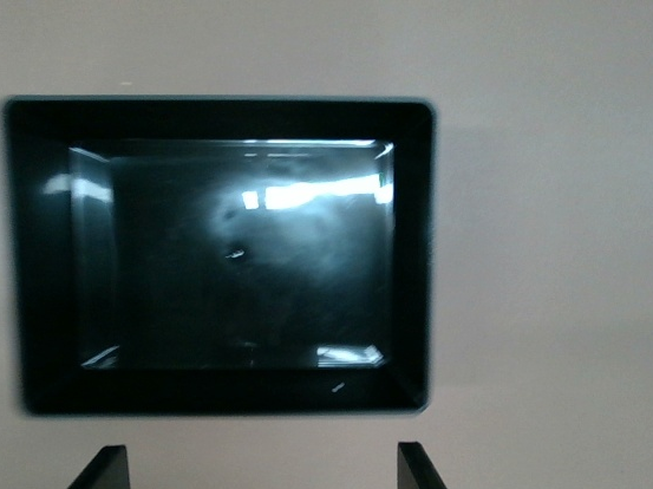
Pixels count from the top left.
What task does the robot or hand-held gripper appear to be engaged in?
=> Possibly approaching an object
Could you estimate how far the box at x=220, y=117 is from the camera? A rough figure will do.
=> 37 centimeters
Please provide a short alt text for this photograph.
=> A glossy black tray rests on a plain pale surface, with two dark gripper fingertips visible at the bottom edge.
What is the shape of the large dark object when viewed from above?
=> Rectangular with rounded corners
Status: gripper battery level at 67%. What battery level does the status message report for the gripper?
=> The status message reports a gripper battery level of 67%.
Width across the box at x=220, y=117, please. A rough figure will do.
=> 34 centimeters
